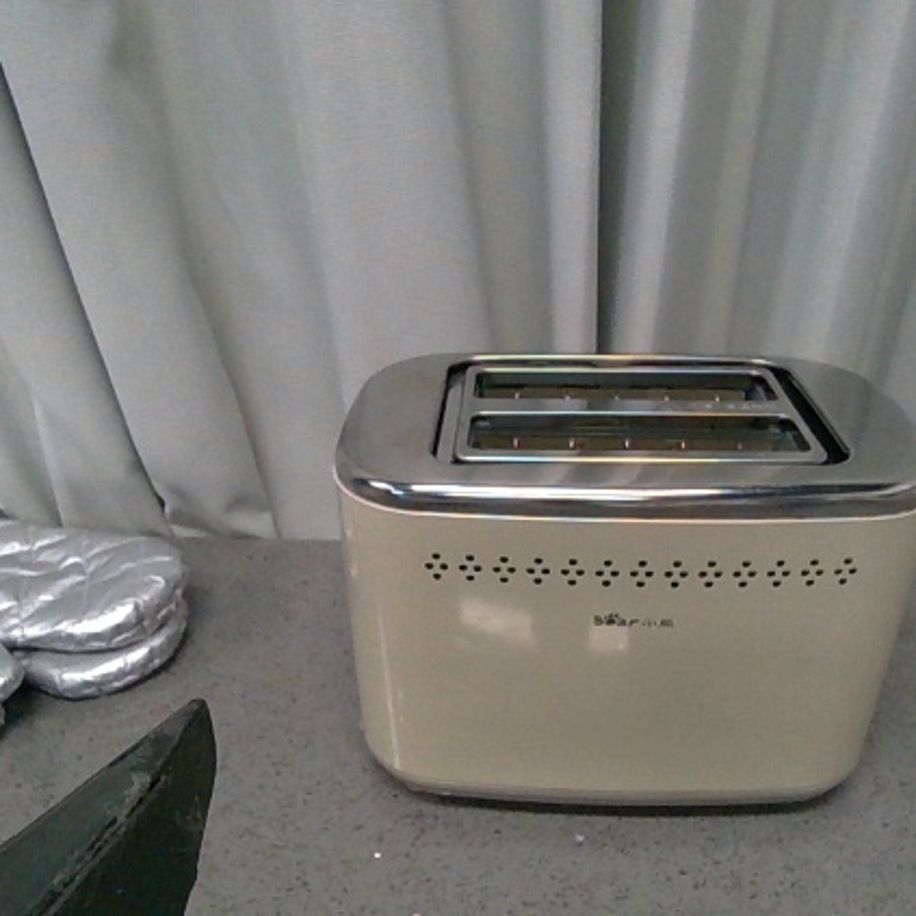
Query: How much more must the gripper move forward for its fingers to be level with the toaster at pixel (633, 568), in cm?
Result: 20.7
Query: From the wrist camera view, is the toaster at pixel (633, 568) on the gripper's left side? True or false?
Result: False.
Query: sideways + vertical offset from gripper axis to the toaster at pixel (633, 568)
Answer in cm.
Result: 5.0 right; 11.1 down
